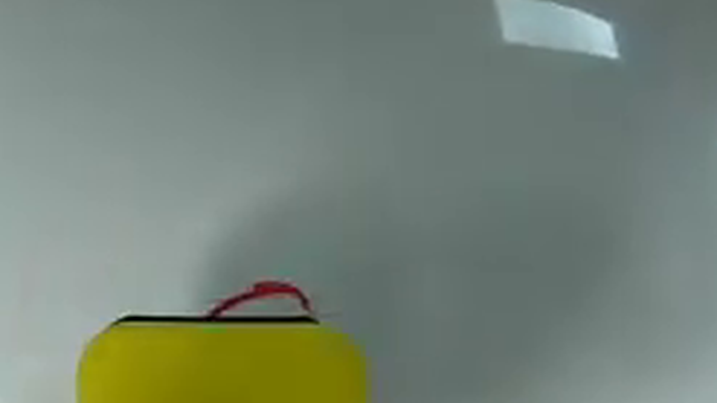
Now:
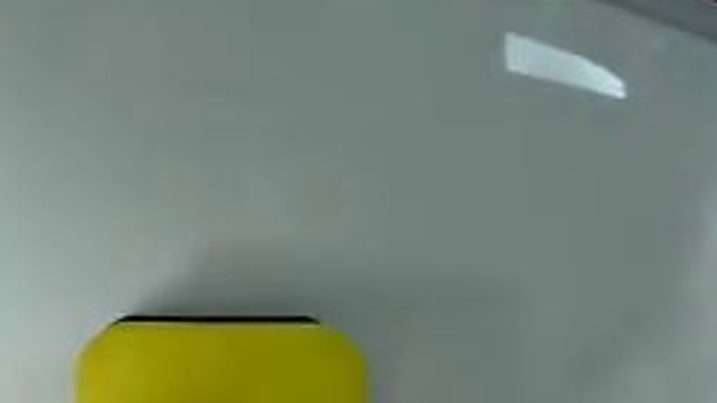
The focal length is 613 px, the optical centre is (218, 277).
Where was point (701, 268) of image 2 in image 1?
[704, 92]
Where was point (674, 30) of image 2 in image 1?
out of view
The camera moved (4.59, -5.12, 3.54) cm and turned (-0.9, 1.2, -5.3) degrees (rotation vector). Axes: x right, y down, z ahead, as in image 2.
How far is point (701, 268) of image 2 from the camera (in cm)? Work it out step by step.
Match in image 1: (704, 92)
Lens distortion: too large to triangulate
Depth by eye: about 13.2 cm
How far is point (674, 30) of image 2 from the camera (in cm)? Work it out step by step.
Match in image 1: out of view, so can't triangulate
Depth by eye: about 13.0 cm
